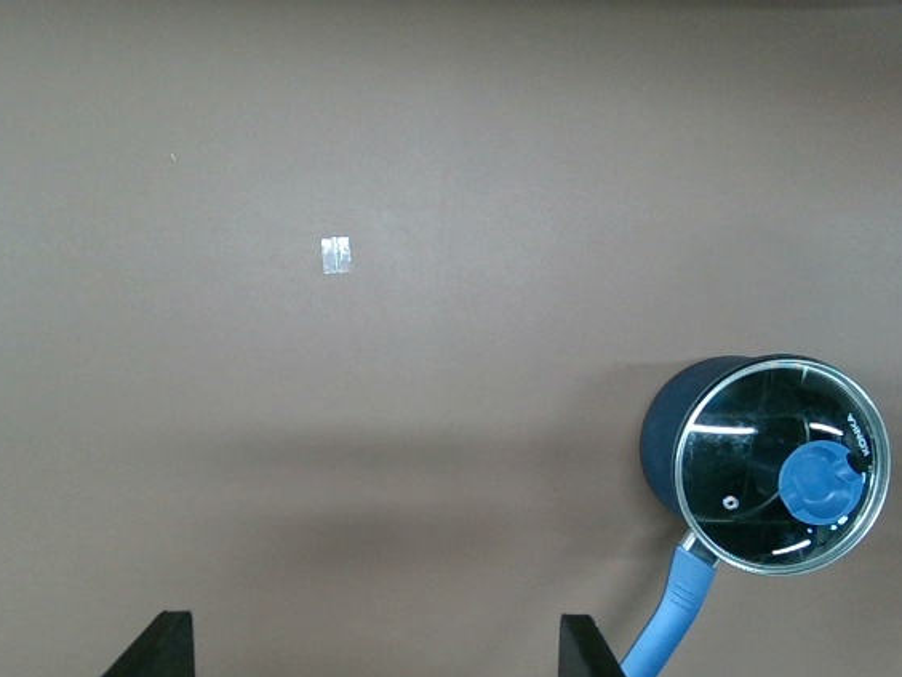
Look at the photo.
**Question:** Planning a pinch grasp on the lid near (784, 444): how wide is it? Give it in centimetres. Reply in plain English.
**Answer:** For the lid near (784, 444), the width is 16.9 cm.

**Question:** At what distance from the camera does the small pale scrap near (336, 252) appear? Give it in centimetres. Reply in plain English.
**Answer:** Relative to the camera, the small pale scrap near (336, 252) sits at a depth of 53.5 cm.

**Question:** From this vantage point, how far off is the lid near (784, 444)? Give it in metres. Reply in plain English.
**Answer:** Along the camera's viewing axis, the lid near (784, 444) is 0.467 m out.

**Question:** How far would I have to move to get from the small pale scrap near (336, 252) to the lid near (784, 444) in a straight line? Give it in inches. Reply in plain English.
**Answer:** The estimated distance from the lid near (784, 444) to the small pale scrap near (336, 252) is 15.3 in.

